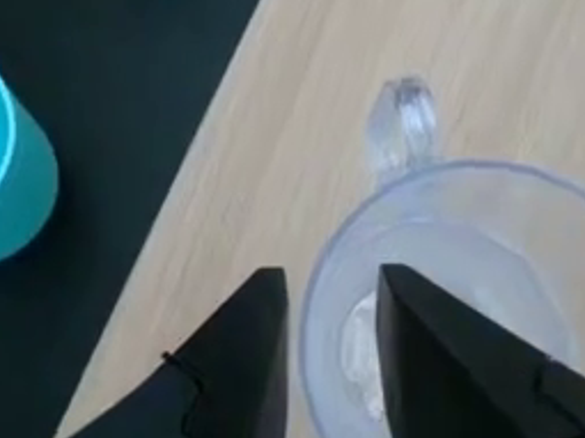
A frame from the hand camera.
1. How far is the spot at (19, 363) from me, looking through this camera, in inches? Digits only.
14.0
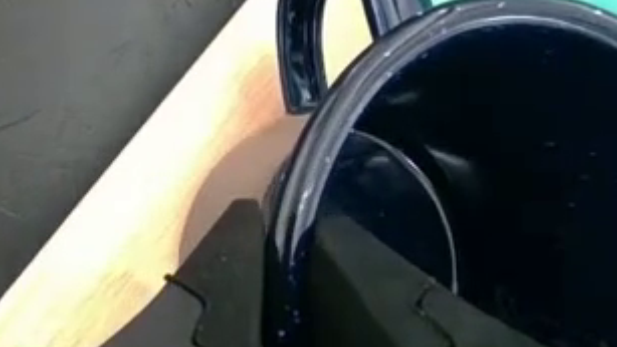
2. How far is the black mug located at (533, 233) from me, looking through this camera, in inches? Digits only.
6.6
